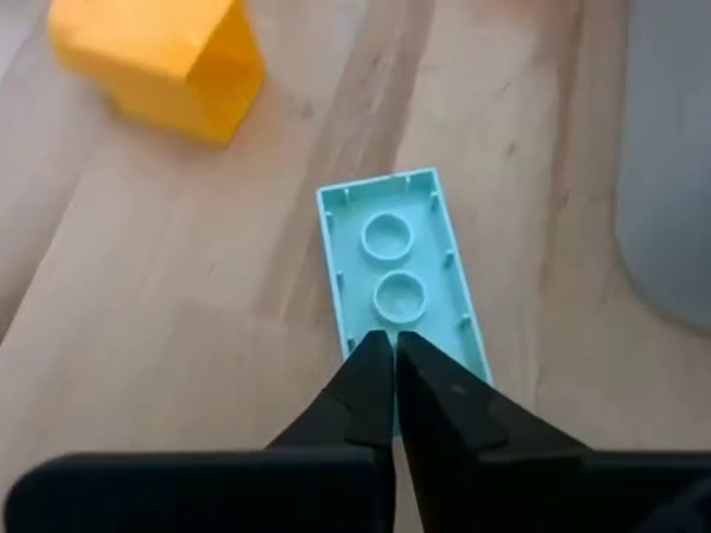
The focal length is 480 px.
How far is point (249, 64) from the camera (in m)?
0.13
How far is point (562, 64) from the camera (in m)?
0.13
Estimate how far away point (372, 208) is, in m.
0.12
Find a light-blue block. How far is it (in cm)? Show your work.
Location: (391, 250)
Opposite edges: (333, 298), (464, 274)
Span in the image = sqrt((464 - 333)^2 + (298 - 274)^2) = 133 px
Actual span: about 3.1 cm
Depth = focal length * actual span / span in the image = 480 * 3.1 / 133 = 11.2 cm
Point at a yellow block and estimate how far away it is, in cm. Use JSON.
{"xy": [168, 51], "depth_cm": 11.8}
